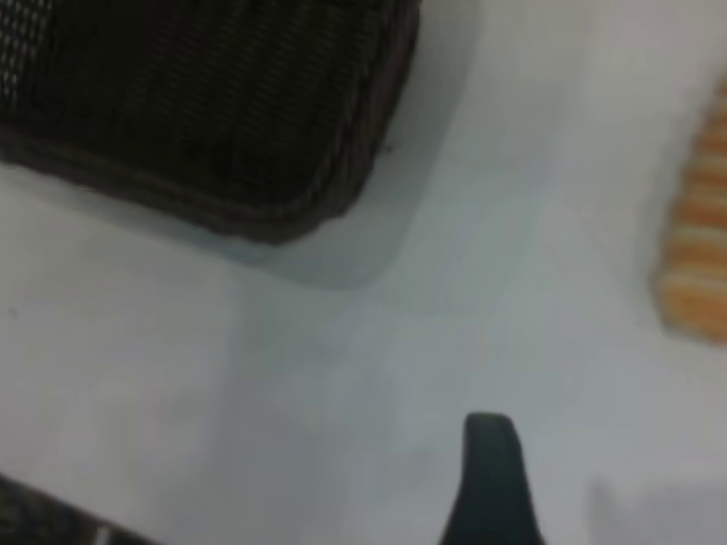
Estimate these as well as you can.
Q1. distance from camera to the basket located at (217,93)?
A1. roughly 18.4 inches

Q2. Not the pixel distance, the real one: how far is the bread located at (726,209) from the basket located at (217,93)?
A2. roughly 11.4 inches

Q3. Depth reading at the bread located at (726,209)?
A3. roughly 13.4 inches

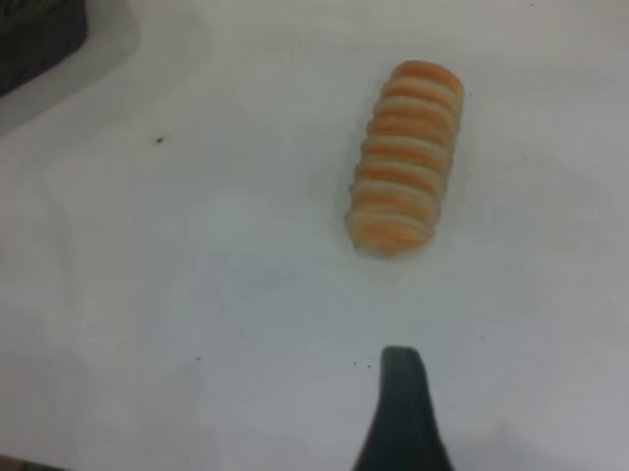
Q4. distance from camera to the bread located at (405,158)?
A4. roughly 15.9 inches

Q5. Not the pixel distance, the real one: how far is the table located at (198,295) from the bread located at (405,158)?
A5. roughly 6.9 inches

Q6. Depth reading at the basket located at (39,40)?
A6. roughly 18.4 inches

